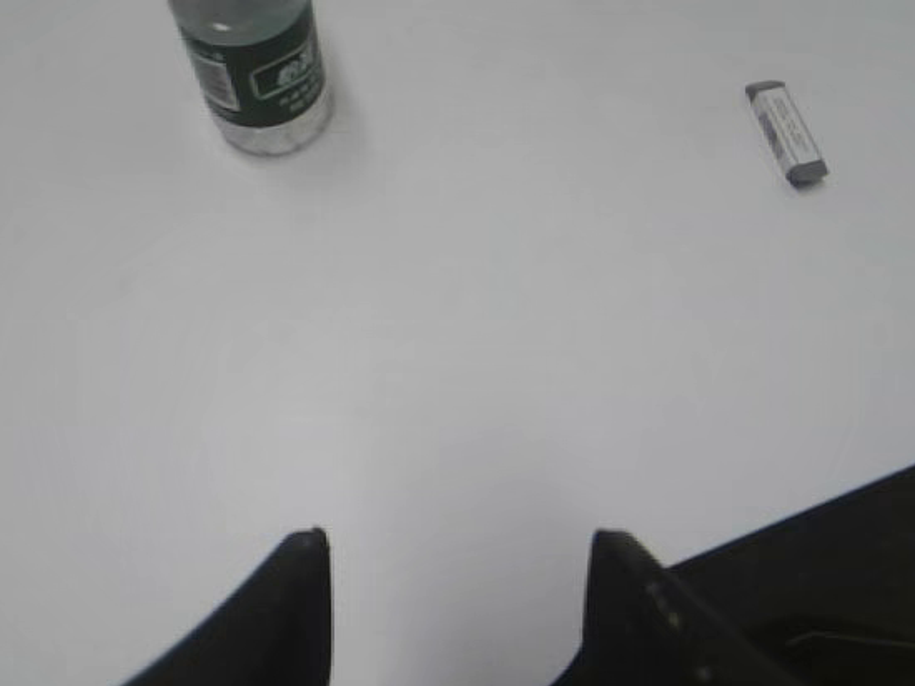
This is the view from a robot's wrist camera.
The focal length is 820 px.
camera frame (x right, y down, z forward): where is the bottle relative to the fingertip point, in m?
[-0.080, -0.168, 0.220]
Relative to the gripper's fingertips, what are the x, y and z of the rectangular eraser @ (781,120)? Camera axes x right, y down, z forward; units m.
[0.163, -0.156, 0.280]
